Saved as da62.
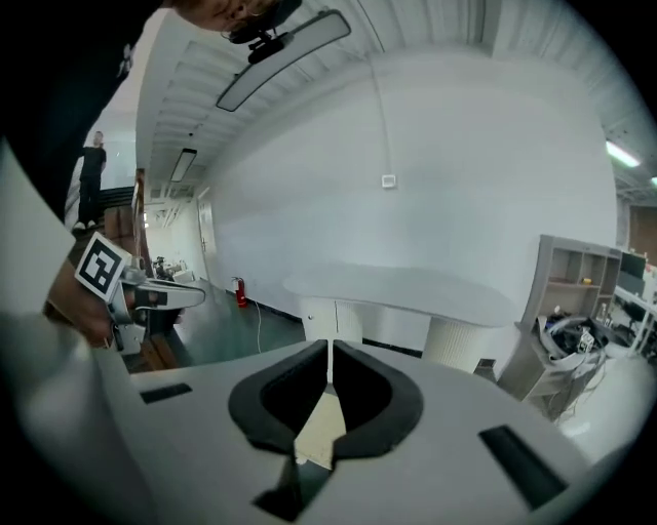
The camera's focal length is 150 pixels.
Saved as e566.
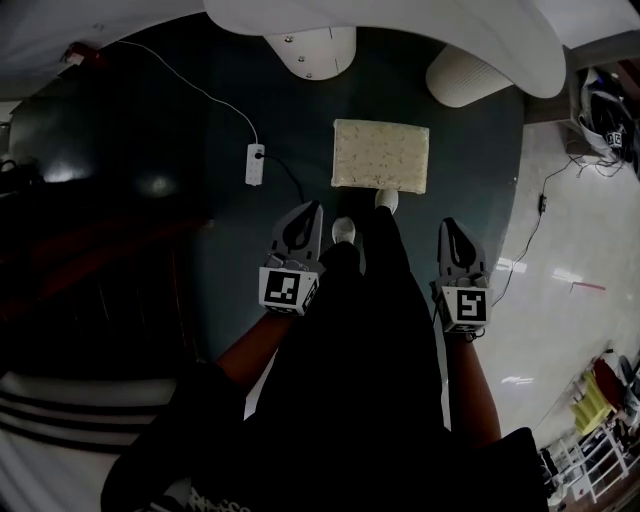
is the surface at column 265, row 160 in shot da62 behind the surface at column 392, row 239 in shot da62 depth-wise Yes.
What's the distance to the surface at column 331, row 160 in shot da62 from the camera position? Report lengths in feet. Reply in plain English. The surface at column 331, row 160 in shot da62 lies at roughly 3.3 feet from the camera.
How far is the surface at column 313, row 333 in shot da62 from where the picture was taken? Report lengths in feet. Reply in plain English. Relative to the camera, the surface at column 313, row 333 in shot da62 sits at a depth of 2.7 feet.
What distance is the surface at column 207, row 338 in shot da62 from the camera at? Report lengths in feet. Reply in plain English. The distance between the lens and the surface at column 207, row 338 in shot da62 is 4.5 feet.
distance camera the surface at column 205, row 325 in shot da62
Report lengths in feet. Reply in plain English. Relative to the camera, the surface at column 205, row 325 in shot da62 sits at a depth of 5.2 feet.
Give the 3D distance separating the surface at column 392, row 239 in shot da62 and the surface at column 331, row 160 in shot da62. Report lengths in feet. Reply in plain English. The surface at column 392, row 239 in shot da62 and the surface at column 331, row 160 in shot da62 sit about 2.4 feet from each other.
